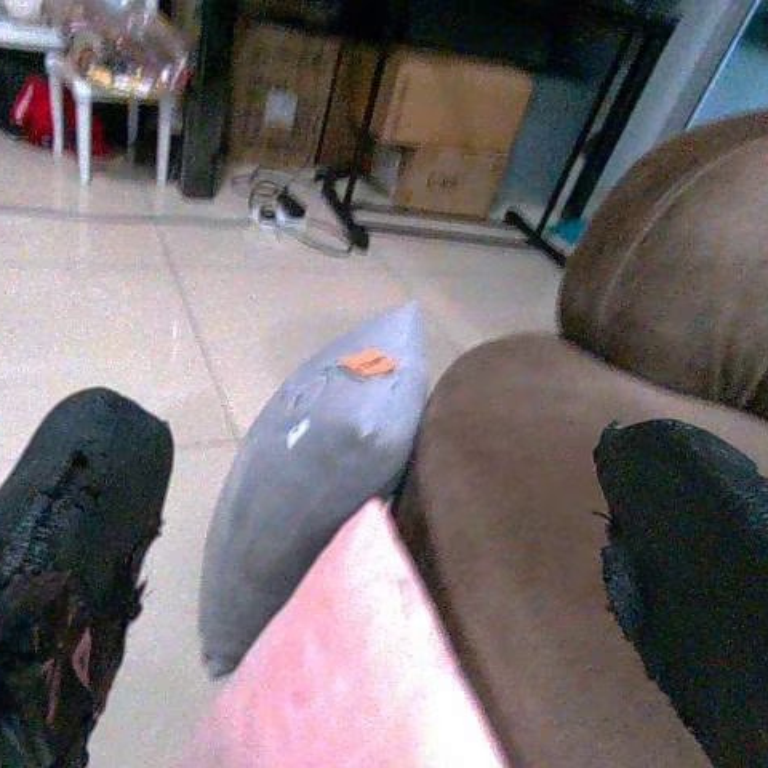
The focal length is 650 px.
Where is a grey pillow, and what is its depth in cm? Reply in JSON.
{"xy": [304, 458], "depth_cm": 57.0}
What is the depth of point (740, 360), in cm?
67.5
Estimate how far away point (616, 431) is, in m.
0.104
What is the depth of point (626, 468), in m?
0.096
